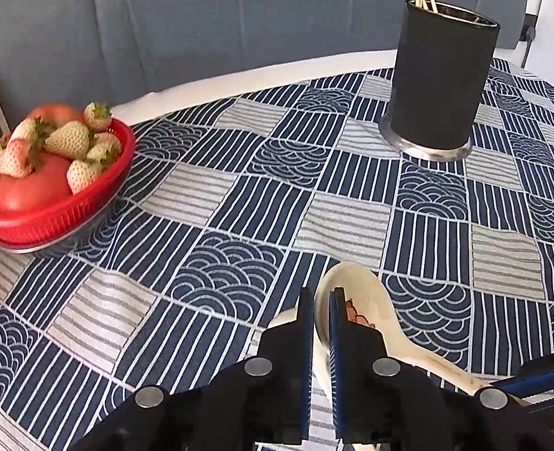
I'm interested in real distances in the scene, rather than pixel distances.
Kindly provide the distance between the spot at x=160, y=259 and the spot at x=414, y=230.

21.4 cm

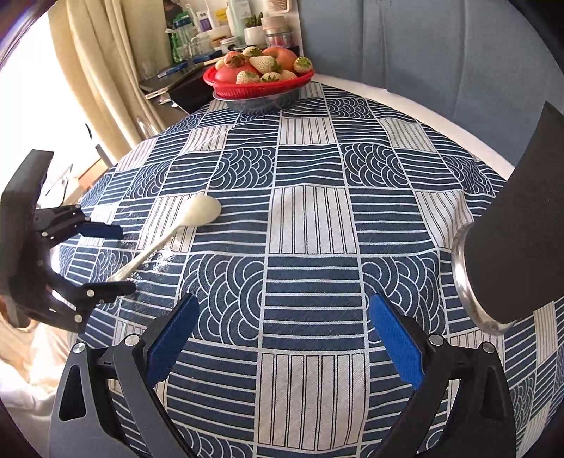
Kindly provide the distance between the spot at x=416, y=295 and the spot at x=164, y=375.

16.9 cm

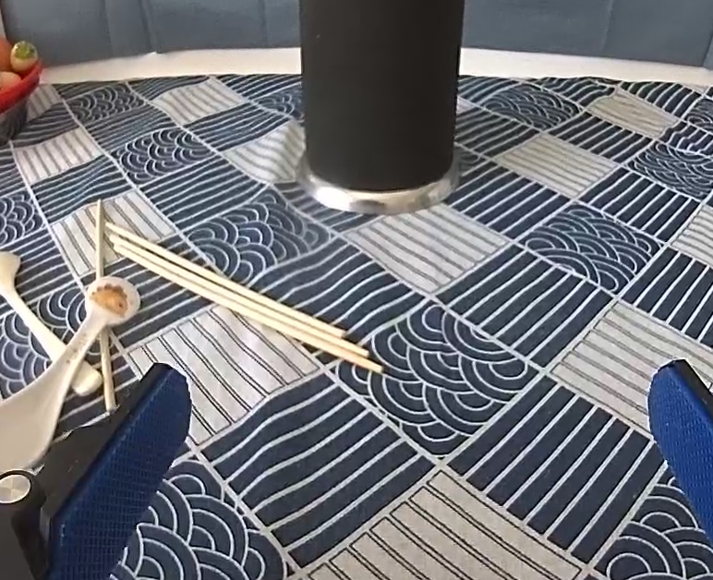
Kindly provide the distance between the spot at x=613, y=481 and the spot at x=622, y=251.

16.7 cm

